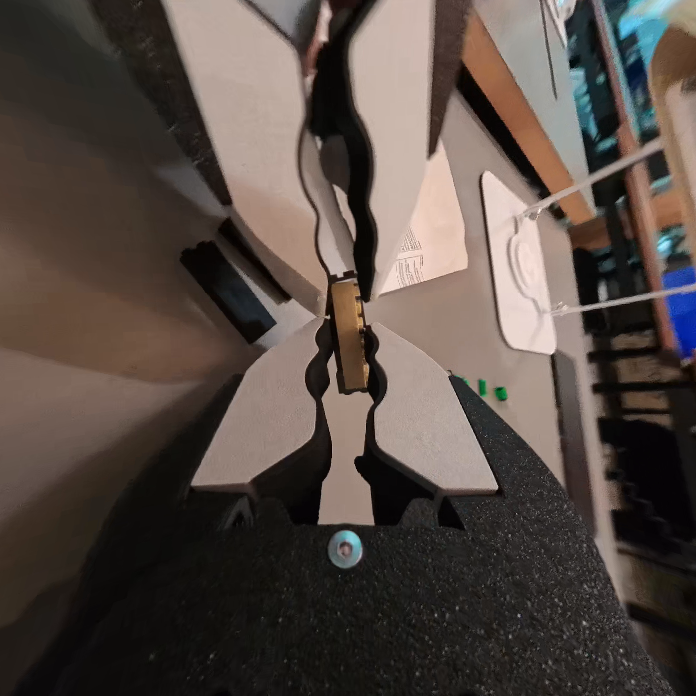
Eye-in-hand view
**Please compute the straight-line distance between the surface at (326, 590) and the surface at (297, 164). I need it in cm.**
9.9 cm

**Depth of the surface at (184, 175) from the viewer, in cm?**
13.9 cm

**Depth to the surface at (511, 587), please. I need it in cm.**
4.5 cm

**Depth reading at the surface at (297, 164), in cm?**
8.4 cm

